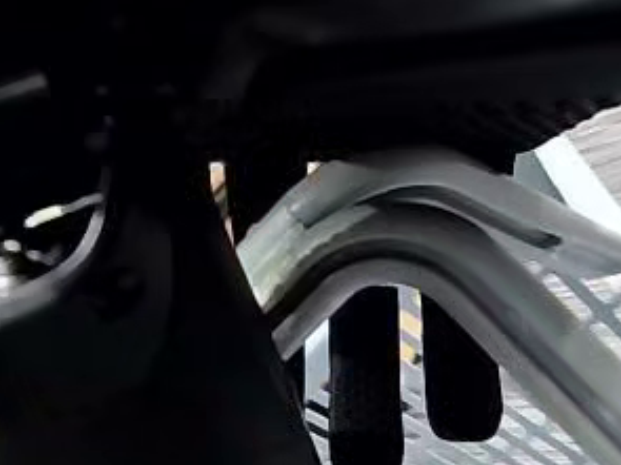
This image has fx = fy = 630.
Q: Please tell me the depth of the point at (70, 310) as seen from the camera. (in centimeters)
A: Maybe 5.8cm.
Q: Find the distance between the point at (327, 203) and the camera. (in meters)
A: Around 0.088m.
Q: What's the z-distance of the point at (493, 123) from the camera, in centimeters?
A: 7.1cm.
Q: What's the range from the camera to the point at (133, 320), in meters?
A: Close to 0.061m.
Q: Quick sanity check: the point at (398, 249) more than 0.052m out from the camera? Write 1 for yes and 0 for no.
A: 1
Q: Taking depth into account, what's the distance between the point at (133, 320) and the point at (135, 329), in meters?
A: Somewhere around 0.001m.
